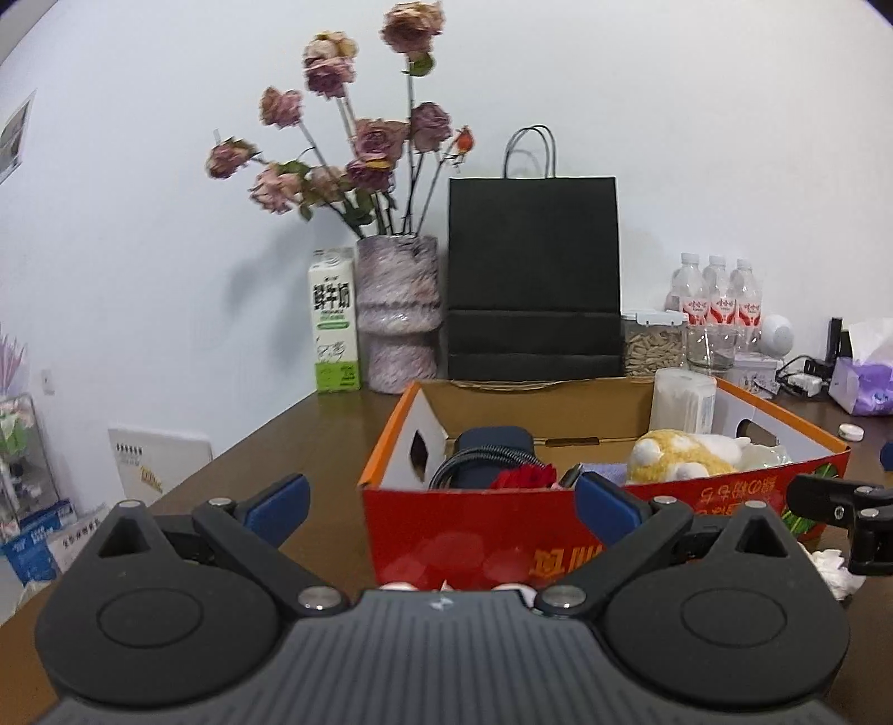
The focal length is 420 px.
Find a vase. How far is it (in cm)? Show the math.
Position in the image: (398, 295)
Edges: (358, 314), (441, 314)
Span in pixels = 441 - 358 = 83 px
Real span ~ 13.0 cm
Distance from the camera = focal length * real span / span in pixels = 420 * 13.0 / 83 = 65.8 cm
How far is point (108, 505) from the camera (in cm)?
101.2
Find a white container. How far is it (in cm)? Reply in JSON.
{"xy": [683, 401], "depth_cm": 34.7}
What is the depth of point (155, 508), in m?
0.30
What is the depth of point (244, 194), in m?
0.74
